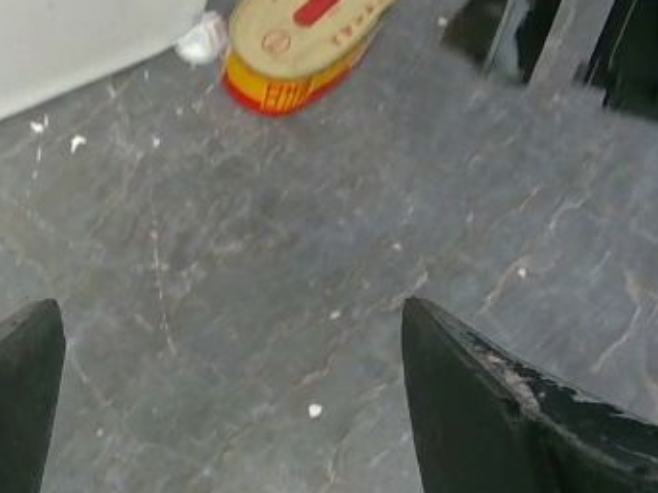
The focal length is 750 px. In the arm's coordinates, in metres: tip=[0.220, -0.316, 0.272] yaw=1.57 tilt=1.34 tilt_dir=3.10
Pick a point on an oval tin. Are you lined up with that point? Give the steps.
Oval tin: pixel (303, 27)
Going straight down, the gripper lands at: (141, 482)
Gap right in the picture ≈ 0.080 m
Gap up in the picture ≈ 0.255 m
Picture right, in the arm's axes = (cos(yaw), sin(yaw)) = (cos(1.57), sin(1.57)) = (0.001, 1.000)
Picture up, in the arm's axes = (-sin(yaw), cos(yaw)) = (-1.000, 0.001)
Move = gap right × picture right + gap up × picture up = 0.080 × (0.001, 1.000) + 0.255 × (-1.000, 0.001) = (-0.255, 0.080) m
Goal = tip + move = (0.220, -0.316) + (-0.255, 0.080) = (-0.035, -0.236) m
Distance to move = √((-0.255)² + 0.080²) = 0.267 m
Lined up (within 0.02 m)? 0.267 ≥ 0.02, so no
